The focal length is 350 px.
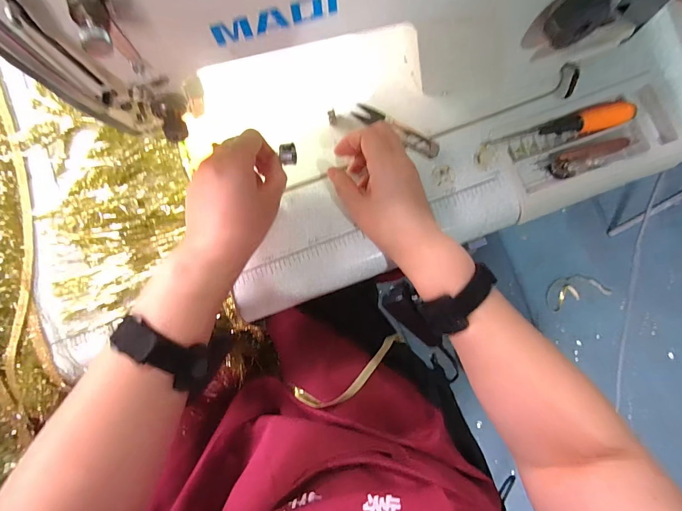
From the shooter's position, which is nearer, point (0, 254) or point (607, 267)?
point (0, 254)

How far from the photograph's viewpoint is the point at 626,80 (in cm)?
37.5

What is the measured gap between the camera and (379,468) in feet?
1.136

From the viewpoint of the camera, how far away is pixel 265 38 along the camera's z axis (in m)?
0.230

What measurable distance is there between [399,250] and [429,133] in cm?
14.8

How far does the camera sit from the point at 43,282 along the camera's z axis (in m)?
0.368

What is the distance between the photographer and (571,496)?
26.4 centimetres

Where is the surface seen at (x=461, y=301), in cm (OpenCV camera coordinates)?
(10.4, 4.0, 30.3)

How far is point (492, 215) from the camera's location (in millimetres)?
367

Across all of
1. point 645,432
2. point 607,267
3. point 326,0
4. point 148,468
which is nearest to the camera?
point 326,0

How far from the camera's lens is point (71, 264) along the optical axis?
14.51 inches

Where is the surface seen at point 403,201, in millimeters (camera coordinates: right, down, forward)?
(54, -47, 305)

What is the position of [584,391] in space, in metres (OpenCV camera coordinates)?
(0.196, 0.110, 0.283)

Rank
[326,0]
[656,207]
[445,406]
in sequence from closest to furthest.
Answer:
1. [326,0]
2. [445,406]
3. [656,207]

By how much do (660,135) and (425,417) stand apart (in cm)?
40.5

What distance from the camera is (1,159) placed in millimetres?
387

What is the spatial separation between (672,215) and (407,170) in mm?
1316

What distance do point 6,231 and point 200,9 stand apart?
0.340 meters

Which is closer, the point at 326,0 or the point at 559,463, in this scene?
the point at 326,0

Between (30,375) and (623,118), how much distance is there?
653 millimetres

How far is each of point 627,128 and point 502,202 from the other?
0.160m

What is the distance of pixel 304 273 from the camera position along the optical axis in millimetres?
364

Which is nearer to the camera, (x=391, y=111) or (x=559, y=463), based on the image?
(x=559, y=463)
